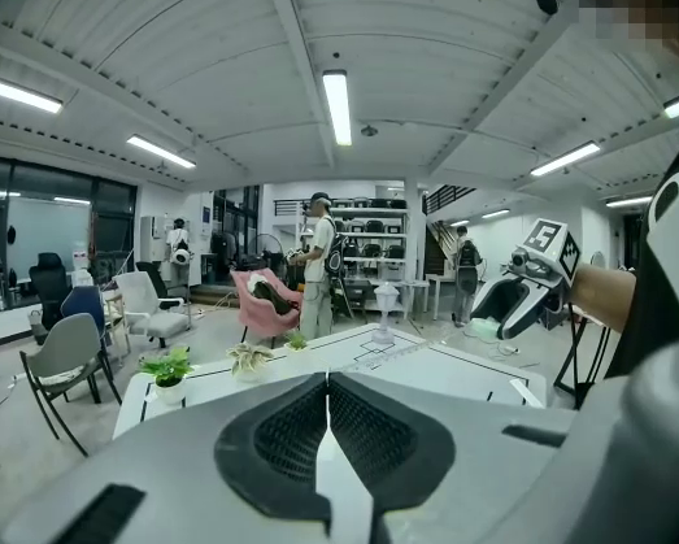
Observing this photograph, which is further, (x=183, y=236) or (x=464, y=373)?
(x=183, y=236)

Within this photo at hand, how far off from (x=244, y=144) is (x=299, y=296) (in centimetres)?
270.4

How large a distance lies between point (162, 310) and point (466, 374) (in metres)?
2.575

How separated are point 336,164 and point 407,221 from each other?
1.794 meters

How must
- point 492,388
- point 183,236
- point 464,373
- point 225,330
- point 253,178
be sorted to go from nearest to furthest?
point 492,388, point 464,373, point 225,330, point 183,236, point 253,178

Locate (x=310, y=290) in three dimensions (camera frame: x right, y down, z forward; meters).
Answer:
(-0.287, 0.184, 1.953)

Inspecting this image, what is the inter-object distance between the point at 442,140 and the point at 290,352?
3.567 metres

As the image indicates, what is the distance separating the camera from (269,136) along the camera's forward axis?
261.6cm

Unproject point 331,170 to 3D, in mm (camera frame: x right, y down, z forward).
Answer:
(-137, -2045, 3713)

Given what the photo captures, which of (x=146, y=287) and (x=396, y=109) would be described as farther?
(x=396, y=109)

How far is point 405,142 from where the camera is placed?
2.775m

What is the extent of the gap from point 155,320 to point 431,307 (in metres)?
4.570

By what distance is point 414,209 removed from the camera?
362.1cm

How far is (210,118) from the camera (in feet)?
6.360

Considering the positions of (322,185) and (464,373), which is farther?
(322,185)

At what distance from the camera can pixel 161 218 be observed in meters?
3.033

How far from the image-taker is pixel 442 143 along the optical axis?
104.98 inches

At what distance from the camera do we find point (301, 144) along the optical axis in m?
2.915

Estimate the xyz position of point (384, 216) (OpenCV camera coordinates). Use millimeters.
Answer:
(873, -1068, 3662)

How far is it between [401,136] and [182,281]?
4843 millimetres

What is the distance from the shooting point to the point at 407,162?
3.490 m

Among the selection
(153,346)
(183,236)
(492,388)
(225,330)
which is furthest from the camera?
(183,236)

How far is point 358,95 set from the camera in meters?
1.816
